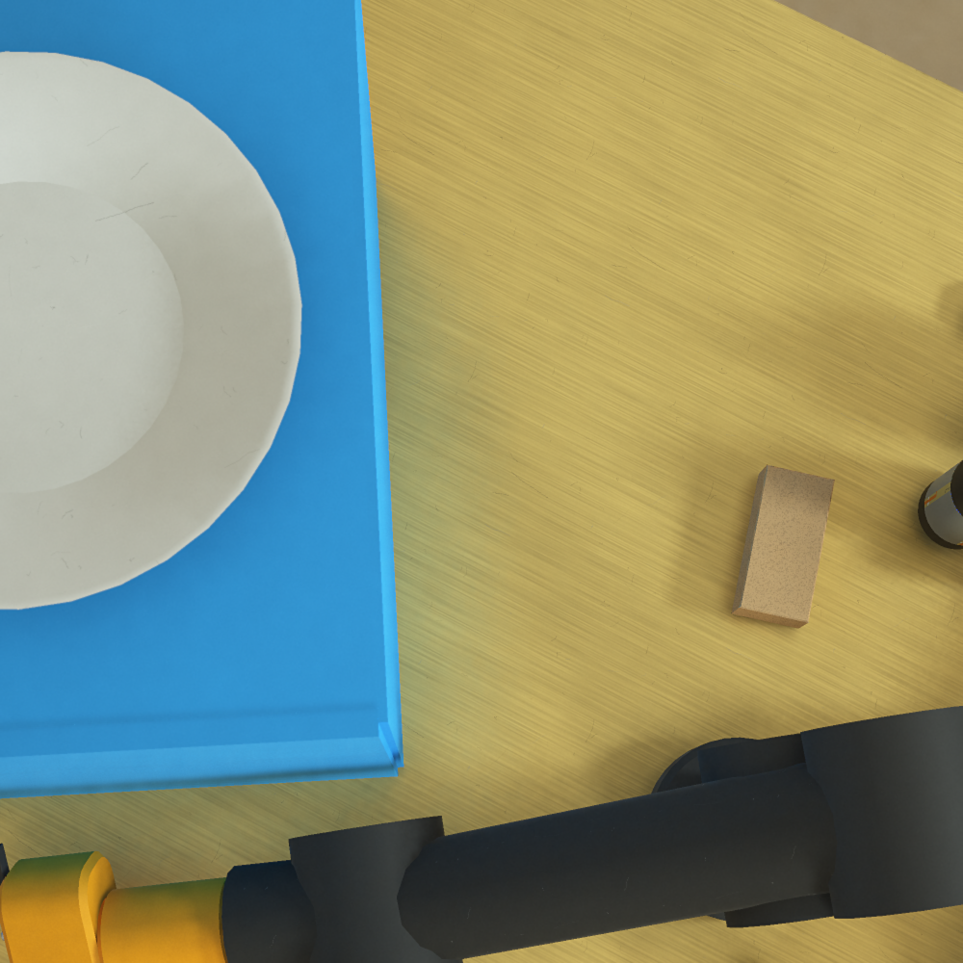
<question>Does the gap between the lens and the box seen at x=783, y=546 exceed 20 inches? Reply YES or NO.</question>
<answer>YES.</answer>
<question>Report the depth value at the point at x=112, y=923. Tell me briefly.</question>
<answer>Maybe 35.8 inches.</answer>
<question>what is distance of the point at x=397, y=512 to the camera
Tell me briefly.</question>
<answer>Estimated at 42.7 inches.</answer>
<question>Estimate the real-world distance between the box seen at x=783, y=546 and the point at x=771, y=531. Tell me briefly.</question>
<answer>Around 0.4 inches, point to point.</answer>
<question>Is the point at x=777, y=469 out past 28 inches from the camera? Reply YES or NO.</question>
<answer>YES.</answer>
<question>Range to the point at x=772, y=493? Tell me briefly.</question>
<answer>41.8 inches or so.</answer>
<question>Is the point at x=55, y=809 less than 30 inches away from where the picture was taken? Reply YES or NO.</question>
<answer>NO.</answer>
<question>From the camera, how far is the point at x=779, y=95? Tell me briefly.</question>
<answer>It's roughly 44.9 inches from the lens.</answer>
